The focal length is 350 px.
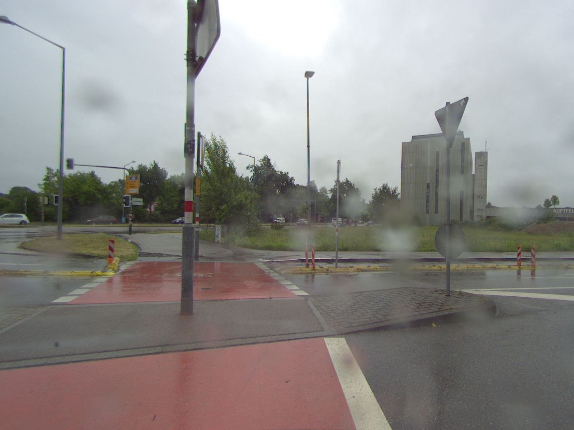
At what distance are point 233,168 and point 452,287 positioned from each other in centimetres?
1734

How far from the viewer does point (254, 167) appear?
51.9 meters

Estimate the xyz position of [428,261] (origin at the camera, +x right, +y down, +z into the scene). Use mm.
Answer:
(4820, 1524, 11724)

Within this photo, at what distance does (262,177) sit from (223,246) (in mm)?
33503

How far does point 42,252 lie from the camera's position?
1289cm

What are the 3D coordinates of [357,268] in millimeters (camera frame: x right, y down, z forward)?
(2074, 1516, 10211)

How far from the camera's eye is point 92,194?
57.7m

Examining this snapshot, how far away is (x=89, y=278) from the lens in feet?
34.4

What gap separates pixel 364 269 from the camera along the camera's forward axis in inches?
404

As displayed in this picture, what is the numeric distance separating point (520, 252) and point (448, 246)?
27.8 feet

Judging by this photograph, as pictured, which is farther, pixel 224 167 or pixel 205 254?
pixel 224 167

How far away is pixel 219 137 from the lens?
72.6ft

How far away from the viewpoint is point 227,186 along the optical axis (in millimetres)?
21290

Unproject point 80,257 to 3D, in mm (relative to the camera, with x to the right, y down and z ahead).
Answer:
(-5844, 1170, 10391)

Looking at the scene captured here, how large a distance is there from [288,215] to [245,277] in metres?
30.2

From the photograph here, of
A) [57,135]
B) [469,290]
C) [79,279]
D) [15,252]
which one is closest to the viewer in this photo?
[469,290]

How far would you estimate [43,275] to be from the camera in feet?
27.6

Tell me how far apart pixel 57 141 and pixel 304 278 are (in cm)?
1550

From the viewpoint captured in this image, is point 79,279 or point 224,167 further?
point 224,167

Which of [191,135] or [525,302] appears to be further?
[525,302]

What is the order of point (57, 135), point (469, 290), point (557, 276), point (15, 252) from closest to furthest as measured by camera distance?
point (469, 290) < point (557, 276) < point (15, 252) < point (57, 135)

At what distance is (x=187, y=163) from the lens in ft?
16.1

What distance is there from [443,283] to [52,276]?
846 centimetres
